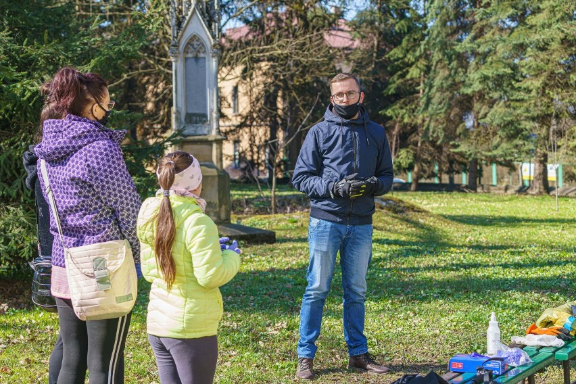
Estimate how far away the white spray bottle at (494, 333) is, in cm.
446.5
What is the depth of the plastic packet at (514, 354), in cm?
425.8
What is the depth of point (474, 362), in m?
4.137
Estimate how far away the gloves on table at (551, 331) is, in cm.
484.0
